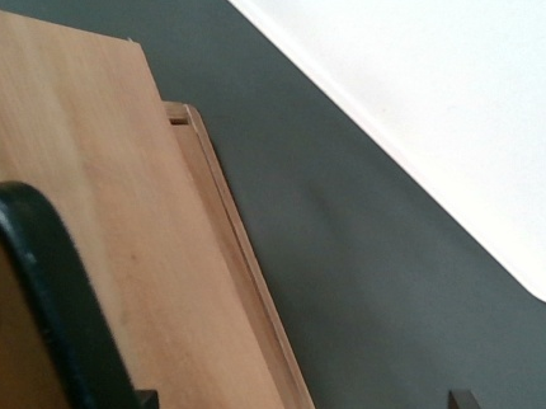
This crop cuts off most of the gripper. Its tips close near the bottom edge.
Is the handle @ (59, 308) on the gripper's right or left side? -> For the handle @ (59, 308), it's left.
